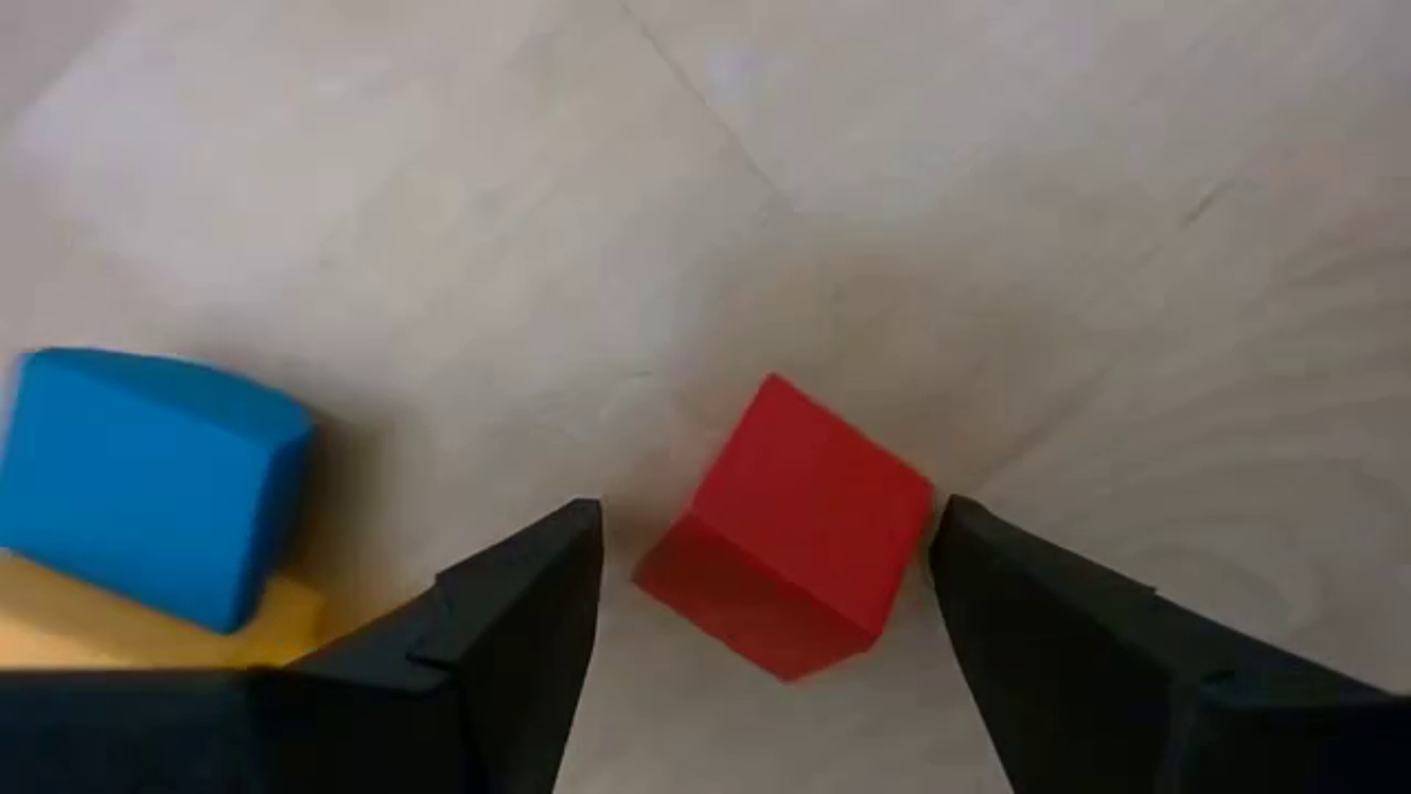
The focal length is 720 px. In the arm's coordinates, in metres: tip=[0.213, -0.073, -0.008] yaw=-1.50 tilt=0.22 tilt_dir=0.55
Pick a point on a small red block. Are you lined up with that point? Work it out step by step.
Small red block: at (788, 530)
Spot straight below the gripper: (775, 521)
Offset right in the picture ≈ 0.001 m
Offset up in the picture ≈ 0.004 m
Picture right, in the arm's axes = (cos(yaw), sin(yaw)) = (cos(-1.50), sin(-1.50)) = (0.071, -0.997)
Picture up, in the arm's axes = (-sin(yaw), cos(yaw)) = (0.997, 0.071)
Move = offset right × picture right + offset up × picture up = 0.001 × (0.071, -0.997) + 0.004 × (0.997, 0.071) = (0.004, -0.001) m
Target = tip + move = (0.213, -0.073) + (0.004, -0.001) = (0.217, -0.074) m
Length of the move = √(0.004² + (-0.001)²) = 0.004 m
Lined up (within 0.02 m)? 0.004 < 0.02, so yes
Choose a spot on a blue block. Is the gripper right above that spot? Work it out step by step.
Blue block: at (144, 479)
Spot straight below the gripper: (775, 521)
Offset right in the picture ≈ -0.086 m
Offset up in the picture ≈ 0.010 m
Picture right, in the arm's axes = (cos(yaw), sin(yaw)) = (cos(-1.50), sin(-1.50)) = (0.071, -0.997)
Picture up, in the arm's axes = (-sin(yaw), cos(yaw)) = (0.997, 0.071)
Move = offset right × picture right + offset up × picture up = -0.086 × (0.071, -0.997) + 0.010 × (0.997, 0.071) = (0.004, 0.086) m
Target = tip + move = (0.213, -0.073) + (0.004, 0.086) = (0.217, 0.013) m
Length of the move = √(0.004² + 0.086²) = 0.086 m
Lined up (within 0.02 m)? 0.086 ≥ 0.02, so no
